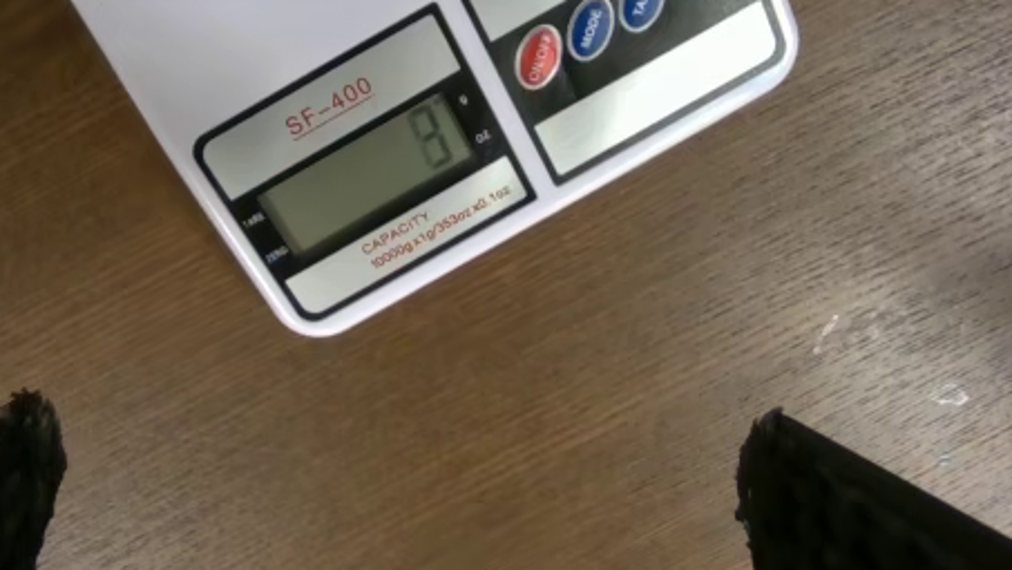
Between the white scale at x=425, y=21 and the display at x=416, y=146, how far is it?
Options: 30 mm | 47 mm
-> 30 mm
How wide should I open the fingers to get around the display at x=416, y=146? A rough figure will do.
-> 17 mm
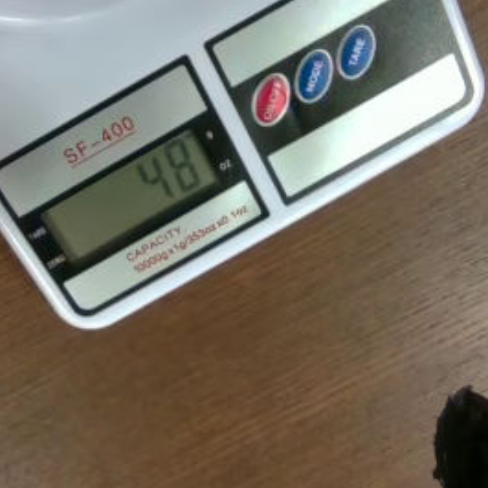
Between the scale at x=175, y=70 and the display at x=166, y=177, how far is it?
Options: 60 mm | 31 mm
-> 31 mm
